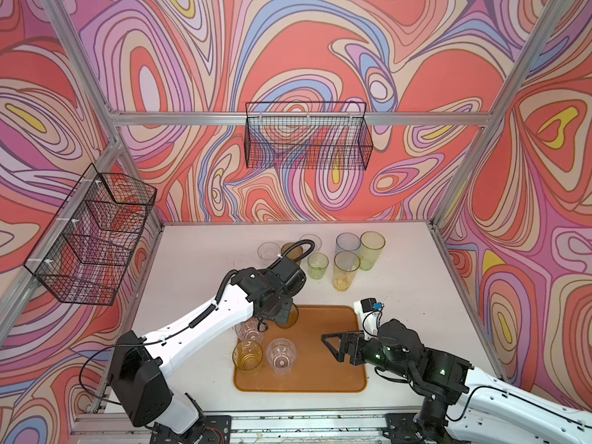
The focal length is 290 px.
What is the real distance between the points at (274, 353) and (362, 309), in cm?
32.0
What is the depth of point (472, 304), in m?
1.037
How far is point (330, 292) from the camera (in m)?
1.029
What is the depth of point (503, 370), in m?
0.898
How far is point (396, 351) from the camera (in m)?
0.546
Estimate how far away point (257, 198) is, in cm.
118.7
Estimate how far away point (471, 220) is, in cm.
103.7
